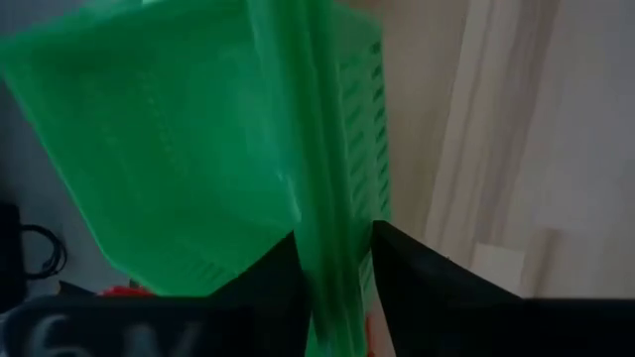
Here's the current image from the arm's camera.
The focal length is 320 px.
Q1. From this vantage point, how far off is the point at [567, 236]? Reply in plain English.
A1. The camera sees the point at [567, 236] at a depth of 27.5 centimetres.

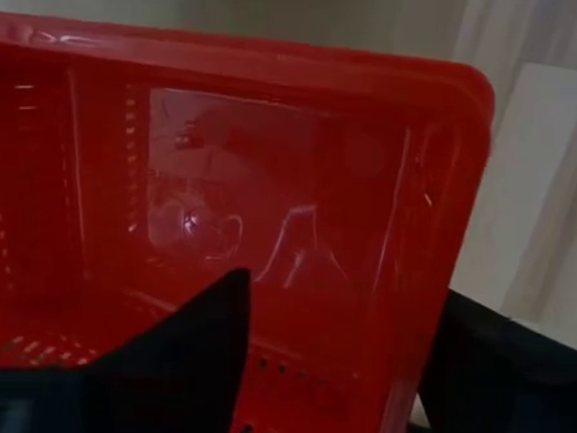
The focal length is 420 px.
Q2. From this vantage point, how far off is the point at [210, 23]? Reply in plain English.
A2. The camera sees the point at [210, 23] at a depth of 30.5 centimetres.

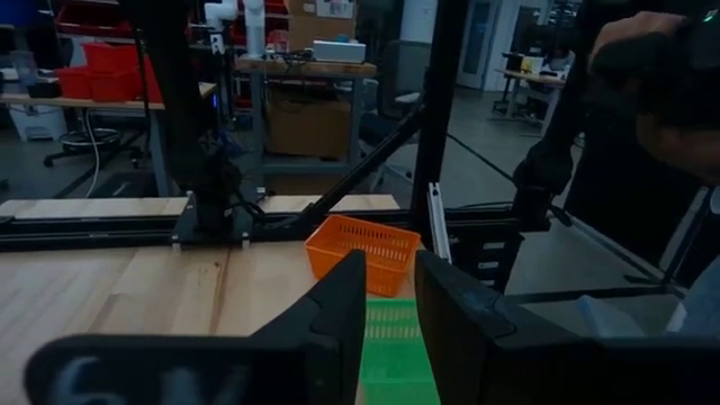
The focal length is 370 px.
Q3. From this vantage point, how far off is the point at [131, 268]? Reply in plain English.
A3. The camera sees the point at [131, 268] at a depth of 55.9 centimetres.

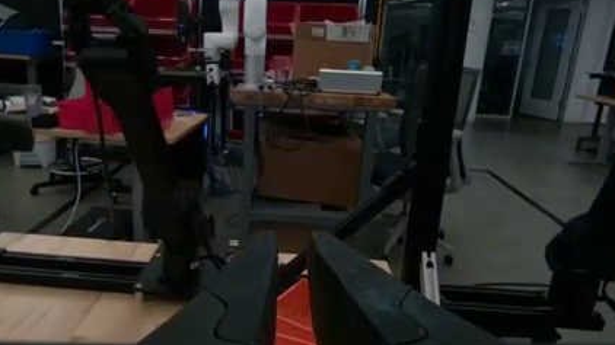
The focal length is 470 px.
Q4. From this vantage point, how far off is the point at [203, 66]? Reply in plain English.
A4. The camera sees the point at [203, 66] at a depth of 254.6 centimetres.

